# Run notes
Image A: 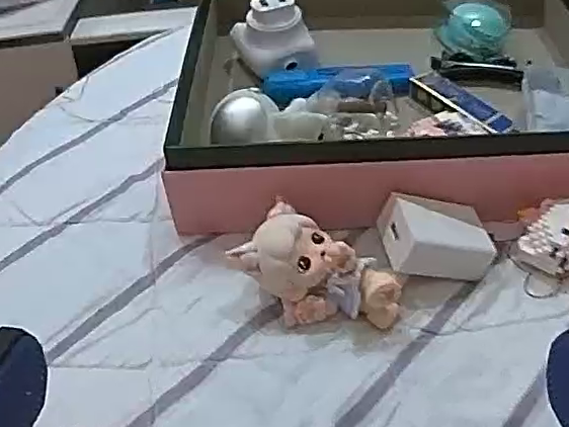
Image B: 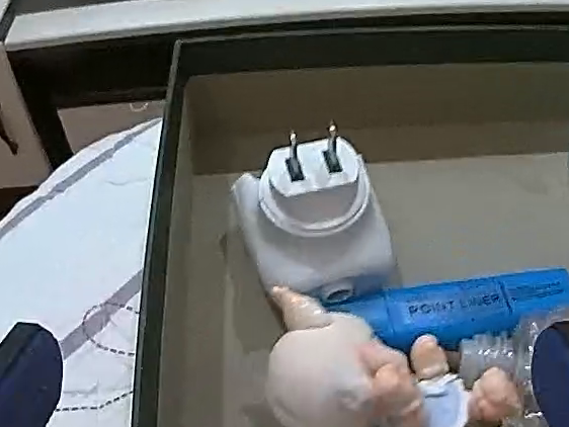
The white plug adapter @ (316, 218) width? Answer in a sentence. The width across the white plug adapter @ (316, 218) works out to 0.049 metres.
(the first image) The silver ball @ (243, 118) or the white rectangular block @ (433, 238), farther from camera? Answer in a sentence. Checking the silver ball @ (243, 118) against the white rectangular block @ (433, 238), the farther from the camera turns out to be the silver ball.
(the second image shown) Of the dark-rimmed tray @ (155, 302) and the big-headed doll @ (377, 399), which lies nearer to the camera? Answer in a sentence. Looking at the dark-rimmed tray @ (155, 302) and the big-headed doll @ (377, 399), what sits nearer the lens is the big-headed doll.
